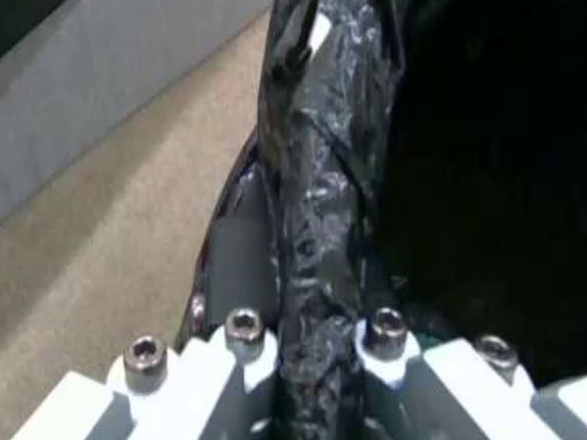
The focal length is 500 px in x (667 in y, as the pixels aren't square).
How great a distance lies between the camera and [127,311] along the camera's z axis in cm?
52.3

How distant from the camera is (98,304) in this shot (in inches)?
20.57

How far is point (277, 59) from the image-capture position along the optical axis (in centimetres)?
12.1

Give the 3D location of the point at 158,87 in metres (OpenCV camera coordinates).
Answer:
(-0.188, -0.139, 0.676)

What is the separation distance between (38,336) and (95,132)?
214 millimetres

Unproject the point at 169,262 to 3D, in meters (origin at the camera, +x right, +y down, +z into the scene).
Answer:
(-0.142, 0.037, 0.561)

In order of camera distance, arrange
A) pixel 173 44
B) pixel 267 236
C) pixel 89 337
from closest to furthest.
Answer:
1. pixel 267 236
2. pixel 89 337
3. pixel 173 44

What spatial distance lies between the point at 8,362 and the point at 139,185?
216mm

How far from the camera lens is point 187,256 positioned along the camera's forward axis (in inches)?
22.33

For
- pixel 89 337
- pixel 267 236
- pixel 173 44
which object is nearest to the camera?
pixel 267 236

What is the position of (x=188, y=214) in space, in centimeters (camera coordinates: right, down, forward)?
(-12.9, -0.5, 59.7)

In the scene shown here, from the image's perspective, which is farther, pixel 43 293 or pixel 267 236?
pixel 43 293

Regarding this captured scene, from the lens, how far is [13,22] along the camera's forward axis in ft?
1.36

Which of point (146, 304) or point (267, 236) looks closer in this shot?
point (267, 236)

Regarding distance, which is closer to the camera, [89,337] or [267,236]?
[267,236]

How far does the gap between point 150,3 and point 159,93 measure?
11.3 centimetres

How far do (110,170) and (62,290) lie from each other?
0.14m

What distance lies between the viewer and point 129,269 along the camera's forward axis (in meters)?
0.55

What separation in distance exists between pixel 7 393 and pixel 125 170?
0.799 feet

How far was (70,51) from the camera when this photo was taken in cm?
52.5

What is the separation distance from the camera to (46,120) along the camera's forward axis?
0.54 metres

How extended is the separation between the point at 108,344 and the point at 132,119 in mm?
257

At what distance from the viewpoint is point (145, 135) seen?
0.65m
